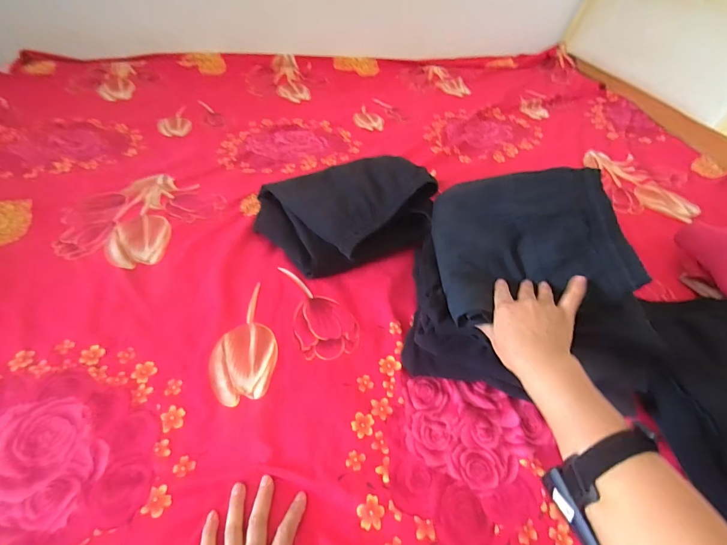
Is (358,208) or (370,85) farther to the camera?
(370,85)

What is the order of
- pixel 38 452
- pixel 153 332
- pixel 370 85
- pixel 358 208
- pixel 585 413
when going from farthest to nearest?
1. pixel 370 85
2. pixel 358 208
3. pixel 153 332
4. pixel 38 452
5. pixel 585 413

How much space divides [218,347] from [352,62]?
135.0cm

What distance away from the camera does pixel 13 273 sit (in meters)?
0.665

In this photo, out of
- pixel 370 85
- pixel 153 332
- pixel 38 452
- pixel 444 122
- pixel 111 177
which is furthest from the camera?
pixel 370 85

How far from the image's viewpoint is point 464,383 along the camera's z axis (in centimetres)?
55.3

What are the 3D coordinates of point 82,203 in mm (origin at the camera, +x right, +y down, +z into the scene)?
(-582, -142, 799)

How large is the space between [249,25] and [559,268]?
1.489 meters

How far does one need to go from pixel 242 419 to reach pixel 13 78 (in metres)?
1.544

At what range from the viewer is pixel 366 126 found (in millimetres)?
1186

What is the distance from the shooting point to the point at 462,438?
499 mm

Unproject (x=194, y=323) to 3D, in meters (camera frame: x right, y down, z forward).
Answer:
(-0.260, 0.078, 0.591)

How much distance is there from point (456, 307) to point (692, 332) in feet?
1.231

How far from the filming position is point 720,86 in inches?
39.07

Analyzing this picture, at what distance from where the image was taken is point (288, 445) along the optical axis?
18.57 inches

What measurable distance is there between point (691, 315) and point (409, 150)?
2.372 ft

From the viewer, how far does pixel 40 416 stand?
481mm

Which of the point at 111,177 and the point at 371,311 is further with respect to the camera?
the point at 111,177

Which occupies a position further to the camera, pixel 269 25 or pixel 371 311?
pixel 269 25

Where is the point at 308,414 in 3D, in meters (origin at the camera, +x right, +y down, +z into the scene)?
(-0.072, 0.185, 0.503)

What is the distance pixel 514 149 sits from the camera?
107.2 centimetres

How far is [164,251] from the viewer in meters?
0.704

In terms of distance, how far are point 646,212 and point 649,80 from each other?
2.020ft
